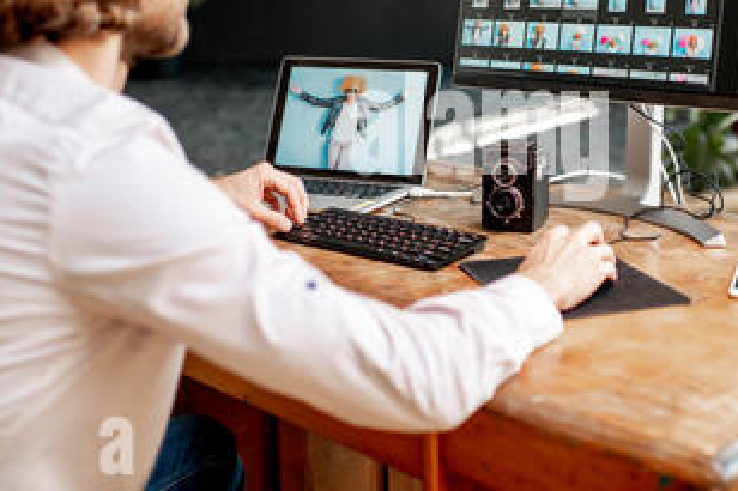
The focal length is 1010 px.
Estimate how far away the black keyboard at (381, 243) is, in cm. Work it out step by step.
Endpoints: (276, 236), (485, 242)
Actual size: about 30.5 cm
Size in pixels = sqrt((485 - 276)^2 + (242 - 236)^2) = 209 px
Distance from the camera = focal length * actual size / size in pixels = 1010 * 30.5 / 209 = 147.4 cm
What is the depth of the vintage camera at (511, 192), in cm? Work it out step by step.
Endpoints: (507, 141), (507, 232)
Actual size: about 14.3 cm
Size in pixels = 232 - 141 = 91 px
Distance from the camera = focal length * actual size / size in pixels = 1010 * 14.3 / 91 = 158.7 cm
